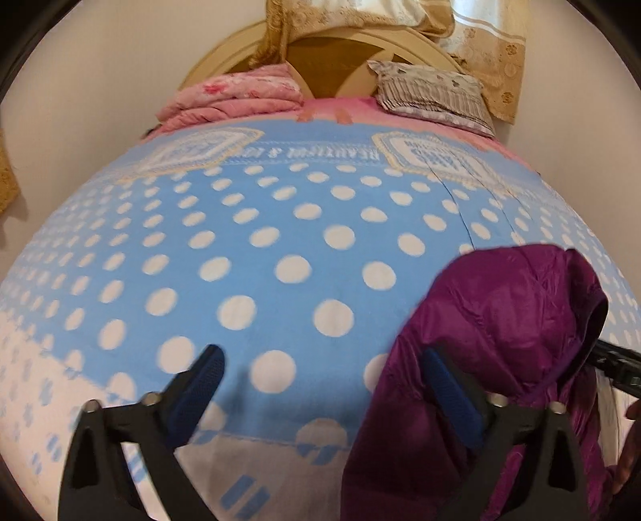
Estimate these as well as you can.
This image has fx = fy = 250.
* **depth reading for the pink folded blanket located at (236, 95) (millimeters):** 607
* **the striped pillow located at (433, 95) depth value (millimeters):** 704
* **camera depth of the bed located at (280, 224) (millimeters):** 232
